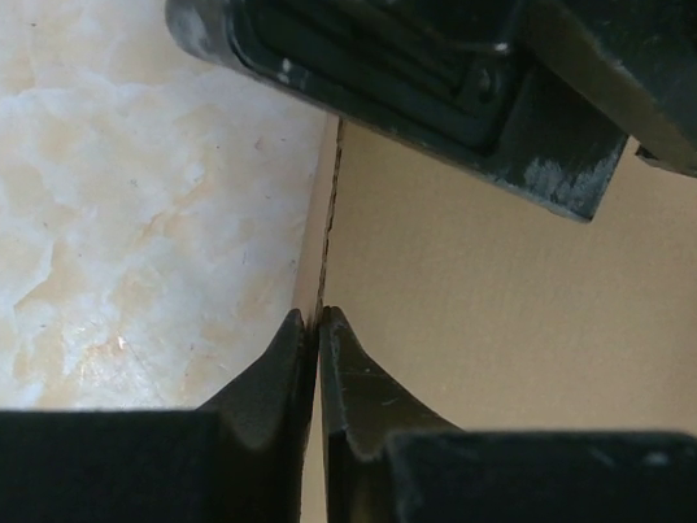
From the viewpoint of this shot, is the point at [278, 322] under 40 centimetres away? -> yep
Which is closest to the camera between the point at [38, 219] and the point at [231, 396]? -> the point at [231, 396]
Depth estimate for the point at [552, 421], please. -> 20.8 centimetres
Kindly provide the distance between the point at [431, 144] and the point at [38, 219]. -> 14.7 centimetres
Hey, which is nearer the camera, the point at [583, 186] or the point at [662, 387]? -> the point at [583, 186]
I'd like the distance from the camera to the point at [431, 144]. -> 8.1 centimetres
